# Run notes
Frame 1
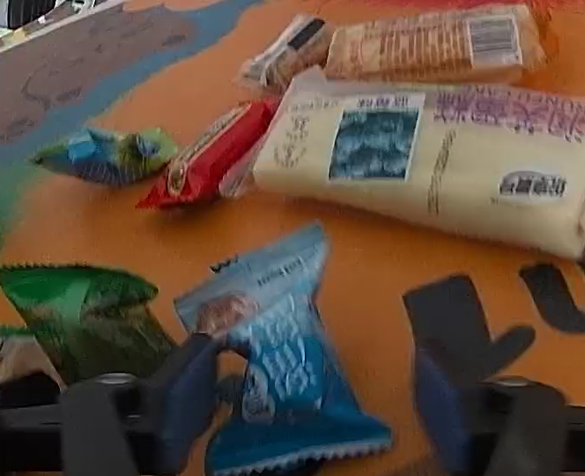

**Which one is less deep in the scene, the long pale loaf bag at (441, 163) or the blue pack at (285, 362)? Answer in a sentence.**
That would be the blue pack.

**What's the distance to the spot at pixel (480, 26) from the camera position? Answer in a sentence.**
The depth is 24.1 centimetres.

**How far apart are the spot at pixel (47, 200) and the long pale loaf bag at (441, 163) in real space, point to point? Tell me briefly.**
Around 19.2 centimetres, point to point.

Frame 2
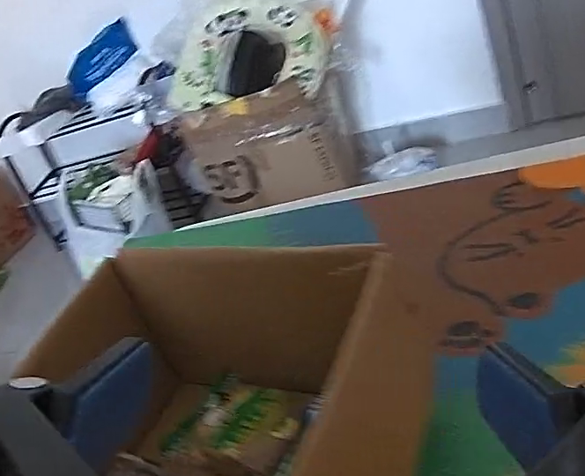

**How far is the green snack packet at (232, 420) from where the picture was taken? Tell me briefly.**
31.3 centimetres or so.

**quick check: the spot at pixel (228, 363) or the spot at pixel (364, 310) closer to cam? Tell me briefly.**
The spot at pixel (364, 310), by the look of it.

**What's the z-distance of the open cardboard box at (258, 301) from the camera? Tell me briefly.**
Approximately 31.0 centimetres.

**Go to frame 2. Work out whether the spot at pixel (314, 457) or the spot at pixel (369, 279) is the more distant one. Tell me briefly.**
Probably the spot at pixel (369, 279).

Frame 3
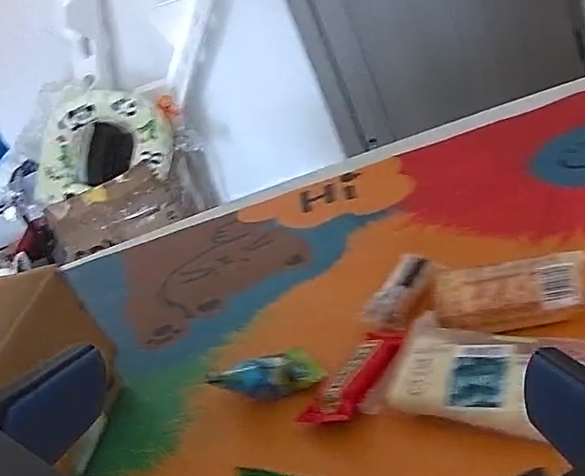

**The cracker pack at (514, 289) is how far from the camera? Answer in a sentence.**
It's about 33.1 centimetres away.

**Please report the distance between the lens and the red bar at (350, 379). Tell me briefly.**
32.8 centimetres from the camera.

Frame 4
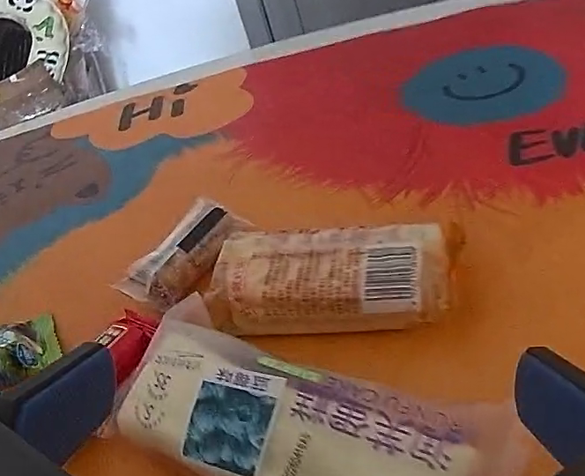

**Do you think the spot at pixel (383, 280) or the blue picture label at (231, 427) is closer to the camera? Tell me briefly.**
The blue picture label at (231, 427).

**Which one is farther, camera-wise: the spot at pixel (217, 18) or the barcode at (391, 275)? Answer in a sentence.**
The spot at pixel (217, 18) is more distant.

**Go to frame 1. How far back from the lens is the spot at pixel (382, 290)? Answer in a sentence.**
The camera is 19.4 centimetres from the spot at pixel (382, 290).

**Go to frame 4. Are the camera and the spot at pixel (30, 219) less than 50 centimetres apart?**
yes

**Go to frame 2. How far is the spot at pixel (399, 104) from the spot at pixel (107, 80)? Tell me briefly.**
Approximately 89.7 centimetres.

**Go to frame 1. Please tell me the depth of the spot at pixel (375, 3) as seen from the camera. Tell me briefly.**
Depth: 34.0 centimetres.

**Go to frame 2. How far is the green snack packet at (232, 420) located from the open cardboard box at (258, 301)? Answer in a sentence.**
They're about 6.1 centimetres apart.

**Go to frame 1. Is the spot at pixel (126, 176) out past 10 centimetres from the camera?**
yes

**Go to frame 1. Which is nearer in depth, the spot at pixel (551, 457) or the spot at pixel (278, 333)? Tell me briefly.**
Looks like the spot at pixel (551, 457).

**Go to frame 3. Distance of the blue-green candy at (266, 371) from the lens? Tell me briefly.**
About 35.3 centimetres.

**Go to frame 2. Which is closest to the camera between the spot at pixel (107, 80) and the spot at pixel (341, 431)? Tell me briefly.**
The spot at pixel (341, 431), I think.

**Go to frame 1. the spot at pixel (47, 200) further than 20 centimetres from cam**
yes

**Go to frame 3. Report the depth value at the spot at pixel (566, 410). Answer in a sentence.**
The depth is 10.4 centimetres.

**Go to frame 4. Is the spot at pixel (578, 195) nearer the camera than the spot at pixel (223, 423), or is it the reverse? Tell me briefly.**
Going with the spot at pixel (223, 423).

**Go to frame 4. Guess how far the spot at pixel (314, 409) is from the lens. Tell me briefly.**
17.5 centimetres from the camera.

